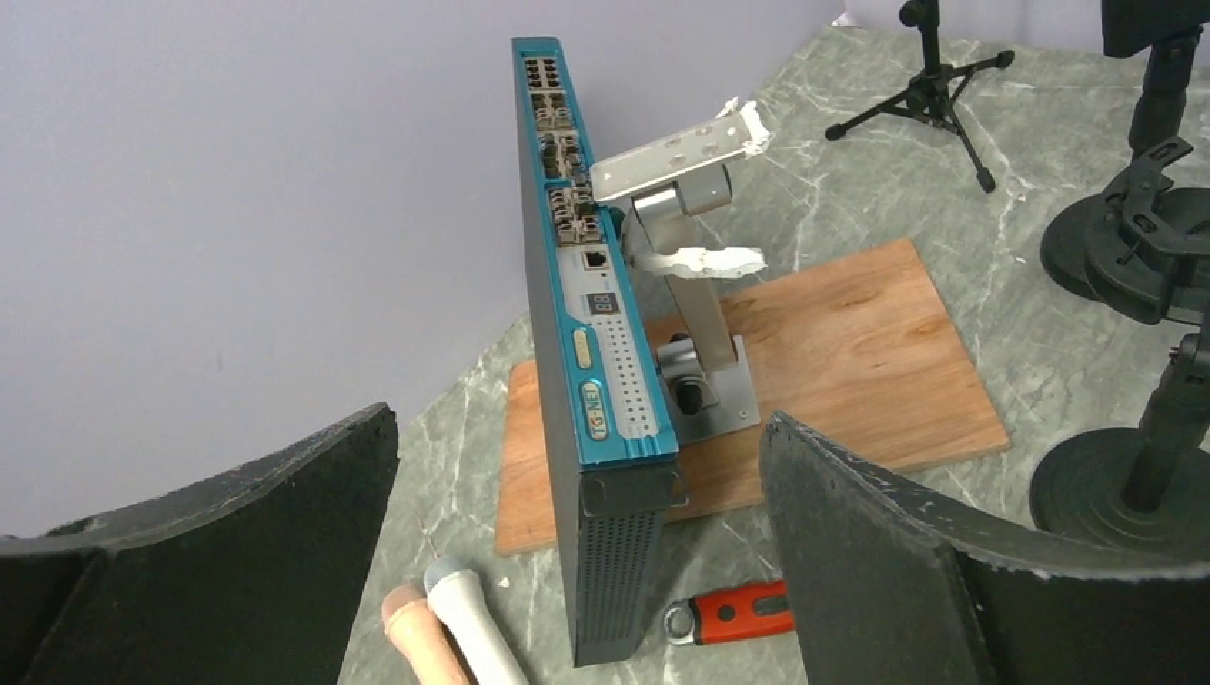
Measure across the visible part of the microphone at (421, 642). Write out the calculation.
Physical size ≈ 3.9 cm
Endpoints: (404, 654), (442, 630)
Size in the image = √((442 - 404)² + (654 - 630)²) = 45 px
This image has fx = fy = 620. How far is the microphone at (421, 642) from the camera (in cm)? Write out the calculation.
Depth = focal length · physical size / size in the image = 620 · 3.9 / 45 = 53.7 cm
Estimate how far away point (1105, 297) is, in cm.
29.8
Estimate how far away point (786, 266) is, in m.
0.634
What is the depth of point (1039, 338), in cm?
47.8
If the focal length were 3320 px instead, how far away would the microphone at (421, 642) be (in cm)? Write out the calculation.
Depth = focal length · physical size / size in the image = 3320 · 3.9 / 45 = 287.7 cm
